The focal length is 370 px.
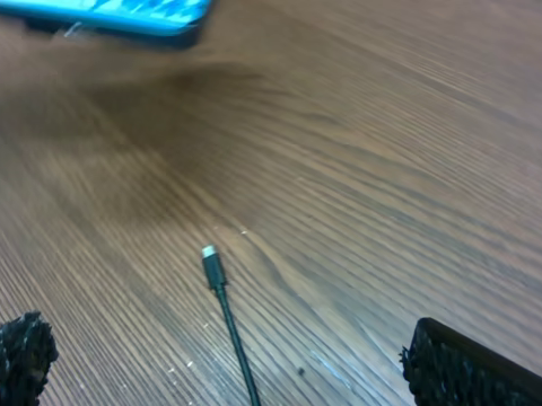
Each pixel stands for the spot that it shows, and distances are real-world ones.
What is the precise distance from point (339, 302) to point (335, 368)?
0.121 feet

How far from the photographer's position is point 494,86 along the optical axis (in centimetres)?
32.2

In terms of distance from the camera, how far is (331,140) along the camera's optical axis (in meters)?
0.29

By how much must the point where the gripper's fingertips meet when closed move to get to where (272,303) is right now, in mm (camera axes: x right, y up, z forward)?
(10, -27, 129)

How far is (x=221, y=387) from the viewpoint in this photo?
0.654ft

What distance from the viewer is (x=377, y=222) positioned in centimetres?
25.4

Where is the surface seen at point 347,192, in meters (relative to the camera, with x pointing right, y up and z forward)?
(0.053, 0.008, 0.266)

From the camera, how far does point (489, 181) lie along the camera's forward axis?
0.891 feet

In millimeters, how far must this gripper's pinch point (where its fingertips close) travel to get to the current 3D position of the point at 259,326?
128

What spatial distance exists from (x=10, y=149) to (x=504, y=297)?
0.38 m

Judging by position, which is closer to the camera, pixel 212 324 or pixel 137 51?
pixel 212 324

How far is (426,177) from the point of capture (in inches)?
10.76

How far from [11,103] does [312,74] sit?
0.28 meters

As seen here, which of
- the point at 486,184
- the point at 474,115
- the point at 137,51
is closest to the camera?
the point at 486,184

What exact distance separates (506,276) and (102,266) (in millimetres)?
254

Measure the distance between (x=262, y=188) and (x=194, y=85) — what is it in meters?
0.13

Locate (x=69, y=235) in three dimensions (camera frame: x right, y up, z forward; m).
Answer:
(-0.143, -0.023, 0.247)

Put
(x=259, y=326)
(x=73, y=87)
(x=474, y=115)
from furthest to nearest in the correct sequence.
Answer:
(x=73, y=87) → (x=474, y=115) → (x=259, y=326)

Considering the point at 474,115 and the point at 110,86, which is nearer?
the point at 474,115

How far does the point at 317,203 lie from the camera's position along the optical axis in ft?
0.86

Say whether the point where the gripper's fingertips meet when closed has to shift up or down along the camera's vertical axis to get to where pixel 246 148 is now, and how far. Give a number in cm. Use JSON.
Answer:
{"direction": "up", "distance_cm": 7.7}

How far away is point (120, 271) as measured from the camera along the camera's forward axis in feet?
0.77

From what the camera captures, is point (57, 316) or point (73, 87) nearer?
point (57, 316)

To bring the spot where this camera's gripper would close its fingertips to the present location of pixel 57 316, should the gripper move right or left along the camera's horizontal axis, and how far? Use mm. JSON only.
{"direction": "left", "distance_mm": 125}

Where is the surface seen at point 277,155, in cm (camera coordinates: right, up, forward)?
(0.4, 3.7, 28.4)

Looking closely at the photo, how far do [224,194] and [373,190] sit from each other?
106mm

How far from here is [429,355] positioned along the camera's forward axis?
0.09m
